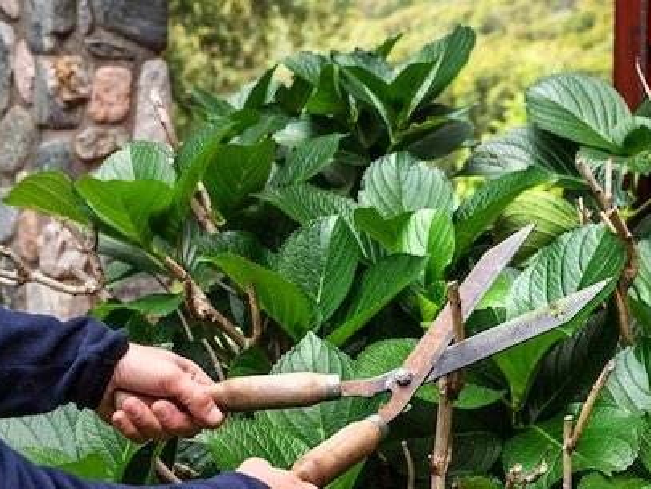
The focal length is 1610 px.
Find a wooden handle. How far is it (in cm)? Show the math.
Location: (275, 391)
Endpoints: (211, 394), (341, 386)
Size in the image = sqrt((341 - 211)**2 + (394 - 386)**2) = 130 px
Real size ~ 13.0 cm
Distance = focal length * real size / size in the image = 1610 * 13.0 / 130 = 161.0 cm
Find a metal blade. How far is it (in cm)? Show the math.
Location: (446, 322)
Endpoints: (381, 417), (528, 226)
Size in the image = sqrt((528 - 381)**2 + (417 - 226)**2) = 241 px
Real size ~ 24.7 cm
Distance = focal length * real size / size in the image = 1610 * 24.7 / 241 = 165.0 cm
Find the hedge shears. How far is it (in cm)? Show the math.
Location: (402, 375)
Endpoints: (225, 410), (605, 282)
Size in the image = sqrt((605 - 225)**2 + (410 - 282)**2) = 401 px
Real size ~ 39.8 cm
Distance = focal length * real size / size in the image = 1610 * 39.8 / 401 = 159.8 cm
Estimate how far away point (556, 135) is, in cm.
237.4
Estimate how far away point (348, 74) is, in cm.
245.1
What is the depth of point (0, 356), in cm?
158.9
